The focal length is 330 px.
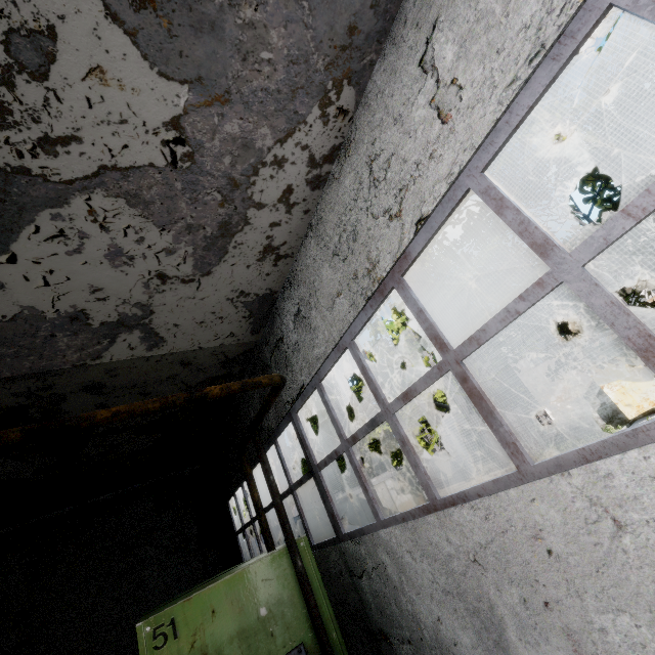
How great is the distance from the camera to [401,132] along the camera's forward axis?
3.51 m

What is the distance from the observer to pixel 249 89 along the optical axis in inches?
133

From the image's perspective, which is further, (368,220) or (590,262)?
(368,220)

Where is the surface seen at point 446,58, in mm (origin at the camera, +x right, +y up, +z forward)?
(1089, 2455, 2992)

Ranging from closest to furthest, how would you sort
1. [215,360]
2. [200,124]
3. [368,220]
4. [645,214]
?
[645,214] → [200,124] → [368,220] → [215,360]

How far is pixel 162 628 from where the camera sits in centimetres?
344

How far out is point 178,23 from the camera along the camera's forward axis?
109 inches

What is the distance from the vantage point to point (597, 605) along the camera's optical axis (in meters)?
2.50

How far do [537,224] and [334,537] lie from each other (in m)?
5.82

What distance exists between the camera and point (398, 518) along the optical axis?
4.34 m

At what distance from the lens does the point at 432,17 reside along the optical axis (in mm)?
3062

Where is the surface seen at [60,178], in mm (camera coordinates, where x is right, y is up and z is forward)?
(-2701, 1509, 3318)

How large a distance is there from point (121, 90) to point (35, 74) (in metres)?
0.60

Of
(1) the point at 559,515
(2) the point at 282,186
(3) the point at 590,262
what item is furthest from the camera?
(2) the point at 282,186

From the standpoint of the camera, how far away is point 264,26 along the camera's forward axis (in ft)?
9.89

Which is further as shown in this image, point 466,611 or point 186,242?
point 186,242

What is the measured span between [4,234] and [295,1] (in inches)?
149

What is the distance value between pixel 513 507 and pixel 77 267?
557 cm

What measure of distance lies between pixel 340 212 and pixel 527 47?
2525mm

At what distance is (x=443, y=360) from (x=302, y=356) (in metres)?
3.01

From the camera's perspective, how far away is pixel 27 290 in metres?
4.15

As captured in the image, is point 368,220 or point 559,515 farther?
point 368,220

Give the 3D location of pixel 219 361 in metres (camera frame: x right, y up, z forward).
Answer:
(-2.50, -0.79, 7.58)
